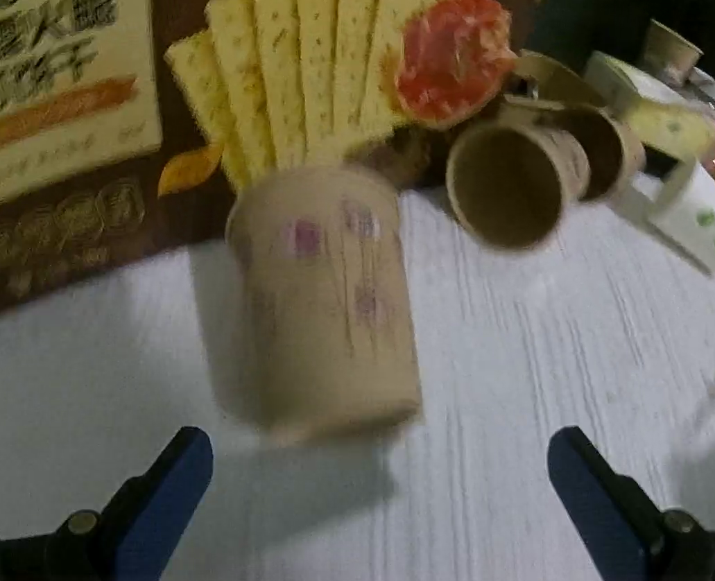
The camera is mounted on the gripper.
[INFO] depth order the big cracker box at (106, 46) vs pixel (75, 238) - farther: Pixel (75, 238).
